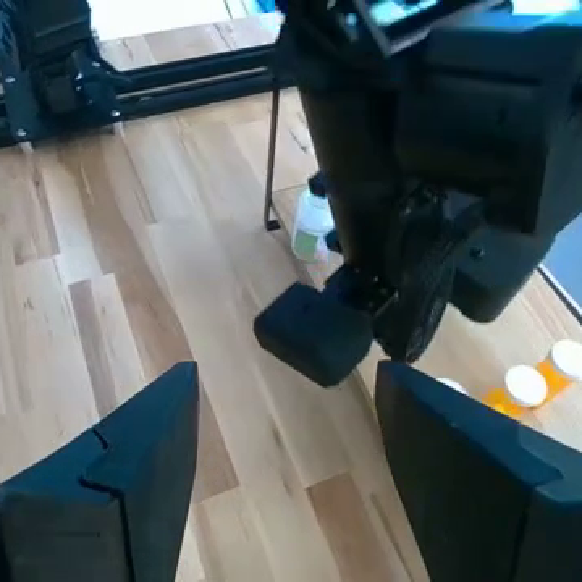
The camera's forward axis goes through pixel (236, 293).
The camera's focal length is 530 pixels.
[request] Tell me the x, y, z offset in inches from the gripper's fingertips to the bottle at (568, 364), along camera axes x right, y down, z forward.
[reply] (7.9, 1.2, 9.2)
